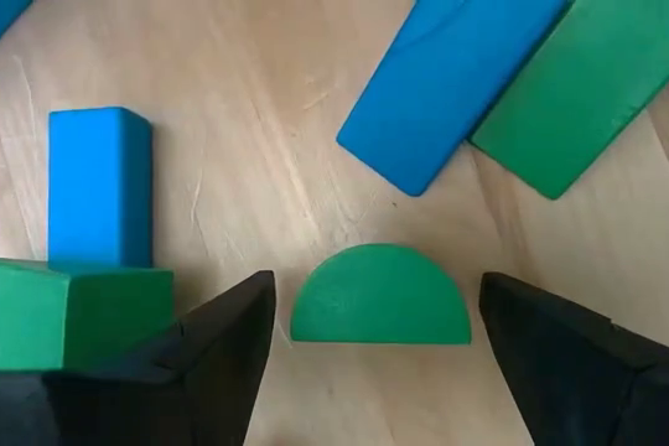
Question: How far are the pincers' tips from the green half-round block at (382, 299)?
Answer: 2.1 centimeters from the fingertips.

